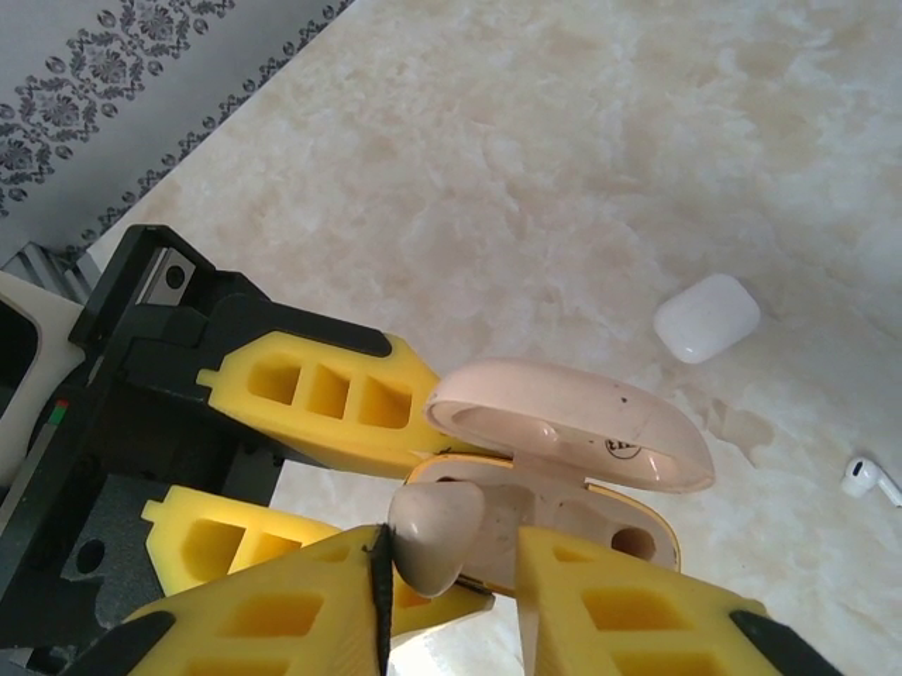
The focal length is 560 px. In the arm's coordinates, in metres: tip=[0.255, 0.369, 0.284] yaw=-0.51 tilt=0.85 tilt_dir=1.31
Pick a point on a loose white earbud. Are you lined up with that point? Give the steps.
Loose white earbud: pixel (871, 479)
Going straight down, the gripper lands at: (455, 553)
Offset right in the image ≈ 0.165 m
Offset up in the image ≈ 0.035 m
Image right, in the arm's axes = (cos(yaw), sin(yaw)) = (cos(-0.51), sin(-0.51)) = (0.873, -0.488)
Image up, in the arm's axes = (-sin(yaw), cos(yaw)) = (0.488, 0.873)
Move = offset right * image right + offset up * image up = 0.165 * (0.873, -0.488) + 0.035 * (0.488, 0.873) = (0.161, -0.050) m
Target = tip + move = (0.255, 0.369) + (0.161, -0.050) = (0.416, 0.319) m
Length of the move = sqrt(0.161^2 + (-0.050)^2) = 0.169 m
Lined up (within 0.02 m)? 0.169 >= 0.02, so no
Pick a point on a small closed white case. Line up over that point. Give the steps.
Small closed white case: pixel (708, 317)
Going straight down, the gripper lands at: (455, 553)
Offset right in the image ≈ 0.095 m
Offset up in the image ≈ 0.136 m
Image right, in the arm's axes = (cos(yaw), sin(yaw)) = (cos(-0.51), sin(-0.51)) = (0.873, -0.488)
Image up, in the arm's axes = (-sin(yaw), cos(yaw)) = (0.488, 0.873)
Move = offset right * image right + offset up * image up = 0.095 * (0.873, -0.488) + 0.136 * (0.488, 0.873) = (0.149, 0.072) m
Target = tip + move = (0.255, 0.369) + (0.149, 0.072) = (0.404, 0.441) m
Length of the move = sqrt(0.149^2 + 0.072^2) = 0.165 m
Lined up already (within 0.02 m)? 0.165 >= 0.02, so no
